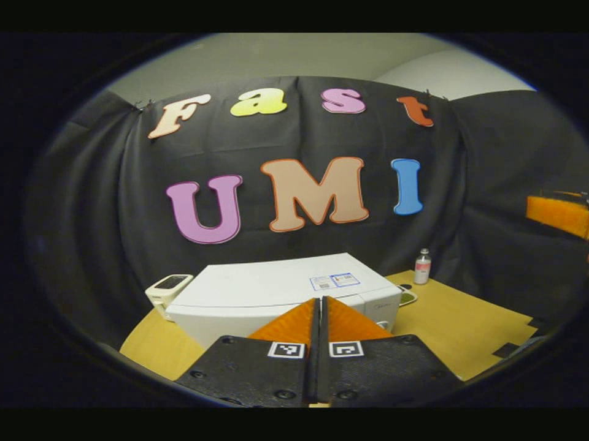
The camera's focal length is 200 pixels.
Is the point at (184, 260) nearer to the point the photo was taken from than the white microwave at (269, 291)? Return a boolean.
False
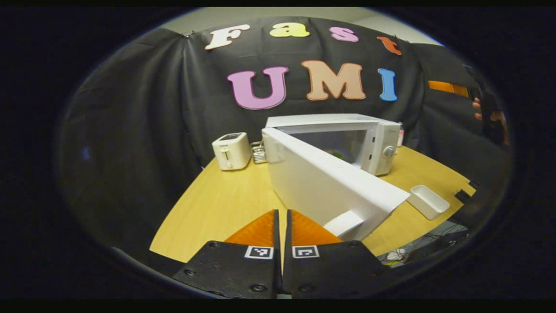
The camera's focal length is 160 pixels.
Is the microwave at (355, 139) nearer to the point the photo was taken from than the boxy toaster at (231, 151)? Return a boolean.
True
